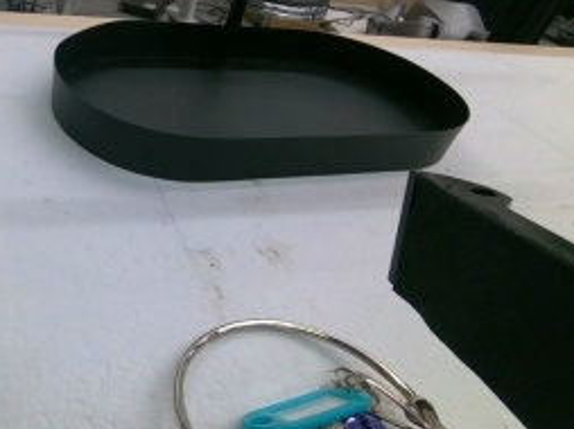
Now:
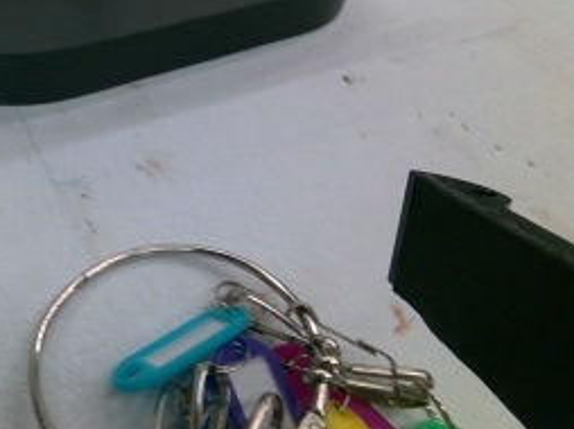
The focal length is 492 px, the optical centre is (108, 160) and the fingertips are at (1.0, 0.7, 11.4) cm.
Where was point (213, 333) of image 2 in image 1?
[335, 406]
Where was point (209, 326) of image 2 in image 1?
[329, 401]
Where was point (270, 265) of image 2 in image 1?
[383, 362]
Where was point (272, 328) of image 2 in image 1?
[390, 417]
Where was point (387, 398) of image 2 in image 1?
out of view
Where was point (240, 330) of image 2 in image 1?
[362, 409]
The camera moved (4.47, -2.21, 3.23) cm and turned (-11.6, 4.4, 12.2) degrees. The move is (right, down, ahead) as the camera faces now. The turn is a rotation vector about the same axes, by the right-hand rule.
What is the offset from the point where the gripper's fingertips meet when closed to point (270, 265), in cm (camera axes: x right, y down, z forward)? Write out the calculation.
Match in image 1: (383, 362)
Lens distortion: small
Corrected for the turn = (383, 362) rotated by (11.6, -4.4, -12.2) degrees = (347, 196)
Disparity in x = 347 - 270 = 77 px
Pixels from centre = 347 - 108 = 239 px
Depth = (focal length × move right - pixels from centre × move ahead) / disparity = (492 × 4.47 - 239 × 3.23) / 77 = (2199.24 - 771.97) / 77 = 1427.27 / 77 = 18.5 cm
Right of the camera = (x - centre x) × depth / focal length = (270 - 108) × 18.5 / 492 = 6.1 cm
Down from the camera = (y - centre y) × depth / focal length = (265 - 160) × 18.5 / 492 = 3.9 cm
Offset = (right, down, depth) - fingertips = (6.1, 3.9, 18.5) - (1.0, 0.7, 11.4) = (5.1, 3.2, 7.1) cm
Would the fingertips close on that exact spot? no
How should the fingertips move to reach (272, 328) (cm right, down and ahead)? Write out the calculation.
Match in image 1: (390, 417)
Lens distortion: small
Corrected for the turn = (390, 417) rotated by (11.6, -4.4, -12.2) degrees = (358, 241)
Disparity in y = 241 - 328 = -87 px
Pixels from centre = 241 - 160 = 81 px
Depth = (focal length × move down - pixels from centre × move ahead) / disparity = (492 × (-2.21) - 81 × 3.23) / (-87) = (-1087.32 - 261.63) / (-87) = -1348.95 / (-87) = 15.5 cm
Right of the camera = (x - centre x) × depth / focal length = (272 - 108) × 15.5 / 492 = 5.2 cm
Down from the camera = (y - centre y) × depth / focal length = (328 - 160) × 15.5 / 492 = 5.3 cm
Offset = (right, down, depth) - fingertips = (5.2, 5.3, 15.5) - (1.0, 0.7, 11.4) = (4.2, 4.6, 4.1) cm
Would the fingertips close on that exact spot? no
